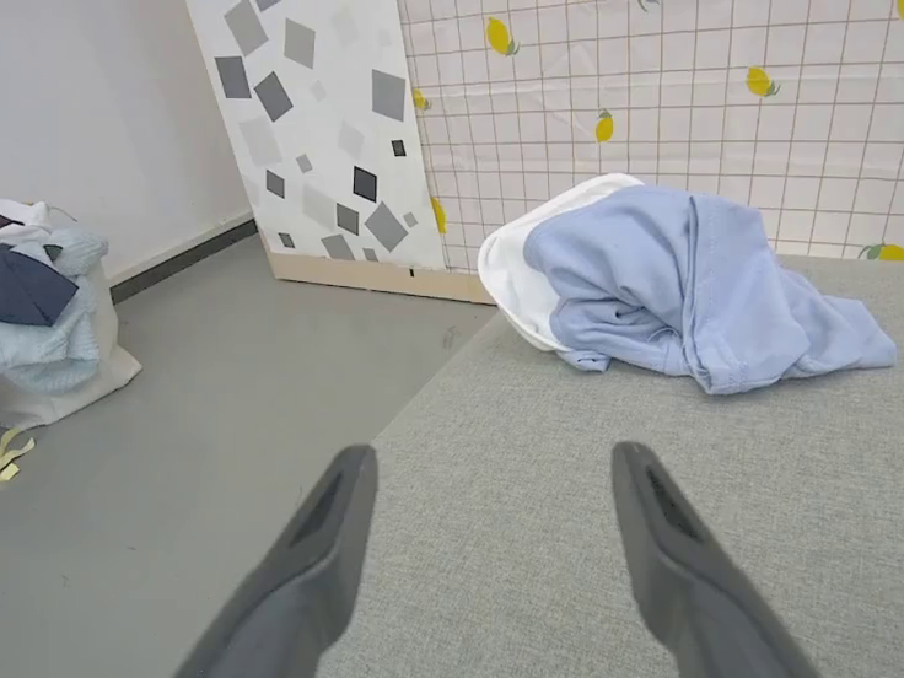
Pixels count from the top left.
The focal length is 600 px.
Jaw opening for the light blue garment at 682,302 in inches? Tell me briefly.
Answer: Close to 4.6 inches.
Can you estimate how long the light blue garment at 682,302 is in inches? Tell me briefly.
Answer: It's about 8.7 inches long.
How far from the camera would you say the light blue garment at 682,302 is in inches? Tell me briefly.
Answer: It's roughly 14.9 inches from the lens.
